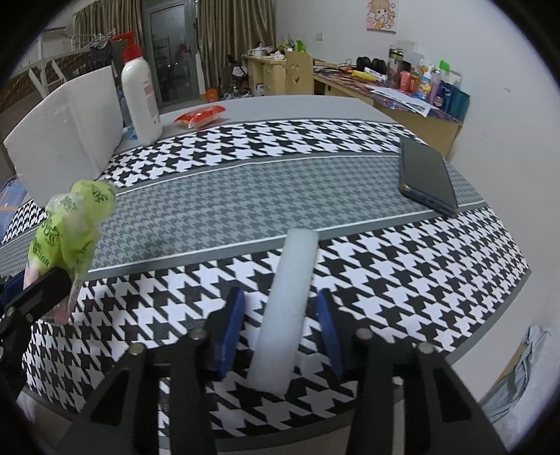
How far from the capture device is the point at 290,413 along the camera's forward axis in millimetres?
85

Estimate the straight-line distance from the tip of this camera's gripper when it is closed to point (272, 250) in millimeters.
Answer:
36

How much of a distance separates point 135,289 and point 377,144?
13.09 inches

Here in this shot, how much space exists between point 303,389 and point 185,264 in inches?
4.41

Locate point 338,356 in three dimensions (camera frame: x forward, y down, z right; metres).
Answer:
(0.071, 0.045, 0.022)

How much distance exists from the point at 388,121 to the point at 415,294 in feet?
1.24

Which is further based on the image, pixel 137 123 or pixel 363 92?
pixel 363 92

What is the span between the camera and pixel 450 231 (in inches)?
6.62

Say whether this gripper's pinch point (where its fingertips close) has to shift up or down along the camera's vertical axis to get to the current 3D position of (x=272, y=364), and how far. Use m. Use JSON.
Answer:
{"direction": "down", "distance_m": 0.028}

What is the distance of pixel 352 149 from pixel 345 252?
16.7cm

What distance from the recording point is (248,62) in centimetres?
205.8

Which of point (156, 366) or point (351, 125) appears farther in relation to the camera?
point (351, 125)

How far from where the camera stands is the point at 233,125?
29.1cm

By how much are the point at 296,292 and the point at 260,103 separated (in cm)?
39.4

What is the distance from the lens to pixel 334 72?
0.81m

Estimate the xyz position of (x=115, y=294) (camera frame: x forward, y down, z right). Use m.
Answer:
(0.122, 0.042, -0.123)

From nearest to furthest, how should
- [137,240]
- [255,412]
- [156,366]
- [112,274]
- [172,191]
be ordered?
[156,366], [255,412], [112,274], [137,240], [172,191]

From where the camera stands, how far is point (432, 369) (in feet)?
0.17

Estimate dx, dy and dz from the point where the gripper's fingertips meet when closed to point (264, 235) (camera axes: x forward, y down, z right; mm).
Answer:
(30, -39, -13)

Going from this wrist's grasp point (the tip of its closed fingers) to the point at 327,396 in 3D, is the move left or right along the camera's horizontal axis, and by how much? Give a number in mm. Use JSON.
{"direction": "right", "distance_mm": 24}

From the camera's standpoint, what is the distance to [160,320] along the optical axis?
0.378 feet

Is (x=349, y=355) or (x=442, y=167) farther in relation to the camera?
(x=442, y=167)

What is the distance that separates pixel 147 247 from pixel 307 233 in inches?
4.97

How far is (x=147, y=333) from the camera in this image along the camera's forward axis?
108 mm

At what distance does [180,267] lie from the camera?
0.460 feet

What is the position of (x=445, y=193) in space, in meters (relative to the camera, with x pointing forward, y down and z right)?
(0.185, -0.050, 0.185)

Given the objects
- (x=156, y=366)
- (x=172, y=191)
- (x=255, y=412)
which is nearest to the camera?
(x=156, y=366)
